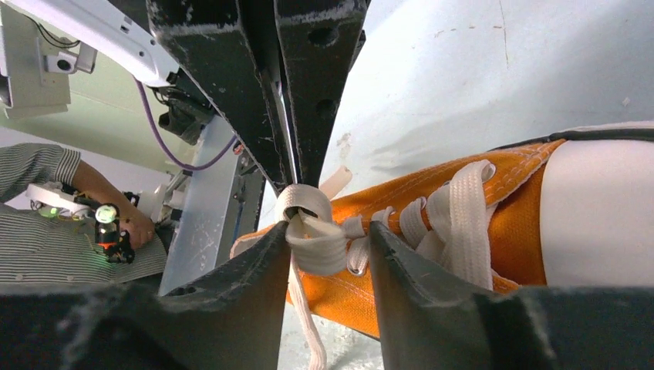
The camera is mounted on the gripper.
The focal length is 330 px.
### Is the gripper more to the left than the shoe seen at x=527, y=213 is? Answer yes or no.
Yes.

